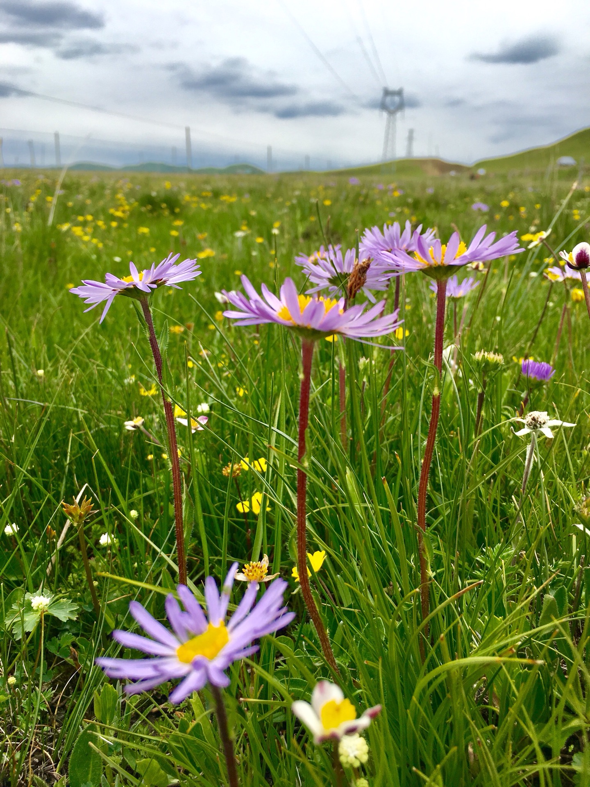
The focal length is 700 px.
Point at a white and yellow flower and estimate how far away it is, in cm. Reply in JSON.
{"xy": [331, 714], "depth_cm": 16.5}
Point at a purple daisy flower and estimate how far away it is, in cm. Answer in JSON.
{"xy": [196, 638], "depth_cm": 17.1}
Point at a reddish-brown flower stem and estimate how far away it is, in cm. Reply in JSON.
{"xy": [430, 445], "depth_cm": 25.8}
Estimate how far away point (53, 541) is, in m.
0.361
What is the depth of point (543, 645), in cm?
27.7
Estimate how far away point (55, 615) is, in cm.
32.5
